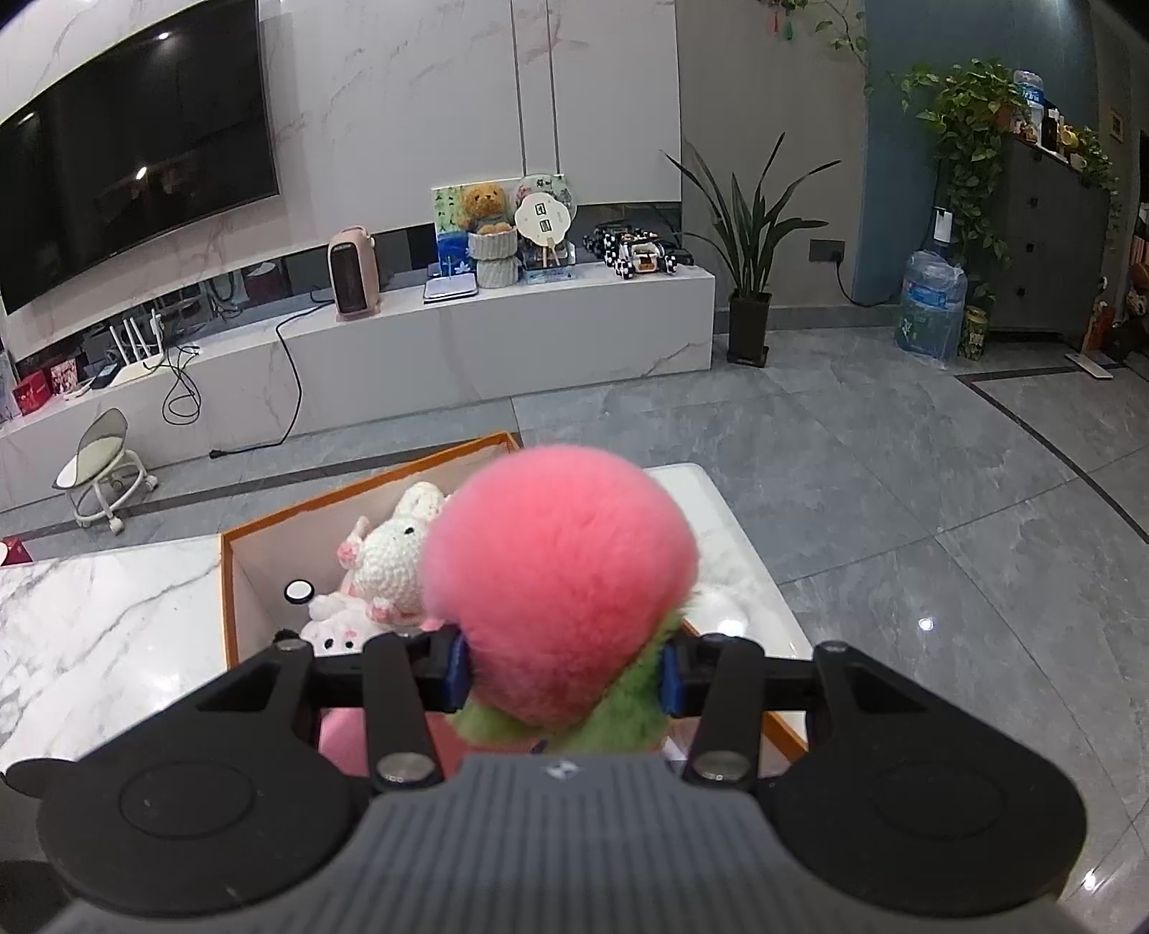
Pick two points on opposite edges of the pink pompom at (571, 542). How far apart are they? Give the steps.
Actual size ≈ 5.4 cm
Edge pixels: (473, 660), (635, 467)
Apparent size = √((635 - 473)² + (660 - 467)²) = 252 px
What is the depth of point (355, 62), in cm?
108.3
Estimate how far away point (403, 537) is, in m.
0.28
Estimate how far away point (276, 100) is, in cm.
108.5
